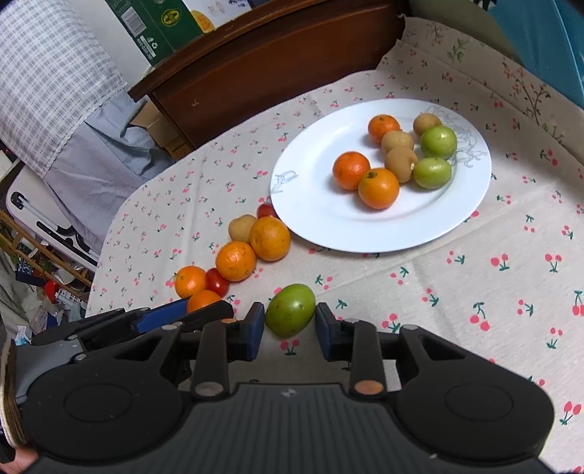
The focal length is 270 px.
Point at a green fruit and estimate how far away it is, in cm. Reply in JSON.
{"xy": [291, 310], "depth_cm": 14.3}
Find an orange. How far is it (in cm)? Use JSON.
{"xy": [380, 185], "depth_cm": 18.3}
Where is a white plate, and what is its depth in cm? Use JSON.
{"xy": [329, 216], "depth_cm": 21.3}
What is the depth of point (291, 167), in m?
0.265
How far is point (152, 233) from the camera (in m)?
0.341
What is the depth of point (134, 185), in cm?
60.5
